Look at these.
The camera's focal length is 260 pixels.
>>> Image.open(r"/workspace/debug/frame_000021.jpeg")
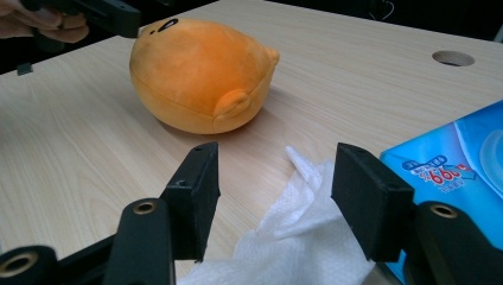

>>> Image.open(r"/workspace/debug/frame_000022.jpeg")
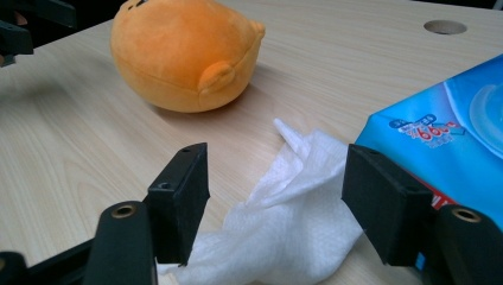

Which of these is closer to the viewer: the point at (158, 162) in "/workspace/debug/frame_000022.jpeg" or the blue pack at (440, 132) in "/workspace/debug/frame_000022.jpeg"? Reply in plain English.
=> Comparing the point at (158, 162) in "/workspace/debug/frame_000022.jpeg" and the blue pack at (440, 132) in "/workspace/debug/frame_000022.jpeg", the smaller distance from the camera belongs to the blue pack at (440, 132) in "/workspace/debug/frame_000022.jpeg".
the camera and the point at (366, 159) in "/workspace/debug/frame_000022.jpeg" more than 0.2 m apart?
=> no
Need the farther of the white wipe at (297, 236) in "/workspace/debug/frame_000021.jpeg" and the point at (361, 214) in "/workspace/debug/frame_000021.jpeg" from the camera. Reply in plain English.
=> Comparing the white wipe at (297, 236) in "/workspace/debug/frame_000021.jpeg" with the point at (361, 214) in "/workspace/debug/frame_000021.jpeg", the object at greater depth is the white wipe at (297, 236) in "/workspace/debug/frame_000021.jpeg".
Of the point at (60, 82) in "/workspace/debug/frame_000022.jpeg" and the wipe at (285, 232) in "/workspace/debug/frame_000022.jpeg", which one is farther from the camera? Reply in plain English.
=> For the wipe at (285, 232) in "/workspace/debug/frame_000022.jpeg" versus the point at (60, 82) in "/workspace/debug/frame_000022.jpeg", the deeper object is the point at (60, 82) in "/workspace/debug/frame_000022.jpeg".
